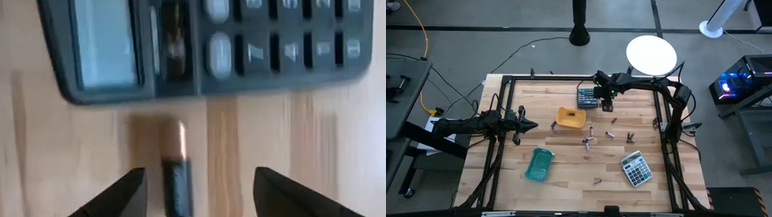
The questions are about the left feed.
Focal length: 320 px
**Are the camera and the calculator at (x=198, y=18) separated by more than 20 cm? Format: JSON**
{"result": false}

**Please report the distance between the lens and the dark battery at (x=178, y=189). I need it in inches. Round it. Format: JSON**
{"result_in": 6}

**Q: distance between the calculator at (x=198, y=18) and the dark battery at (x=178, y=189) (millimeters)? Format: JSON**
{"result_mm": 81}

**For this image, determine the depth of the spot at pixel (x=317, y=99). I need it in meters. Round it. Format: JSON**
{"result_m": 0.17}

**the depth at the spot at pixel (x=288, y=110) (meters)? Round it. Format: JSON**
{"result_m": 0.17}

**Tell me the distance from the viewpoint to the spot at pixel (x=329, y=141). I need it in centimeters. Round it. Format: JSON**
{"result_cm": 17}

